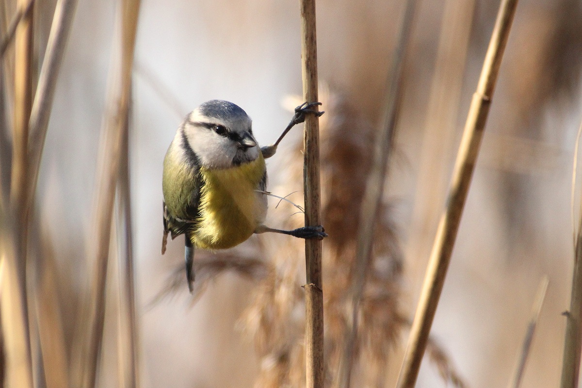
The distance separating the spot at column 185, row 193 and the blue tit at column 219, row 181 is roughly 2.2 cm.
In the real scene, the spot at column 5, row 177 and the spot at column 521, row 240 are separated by 33.7 cm, point to point.
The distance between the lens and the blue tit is 34.4 cm.
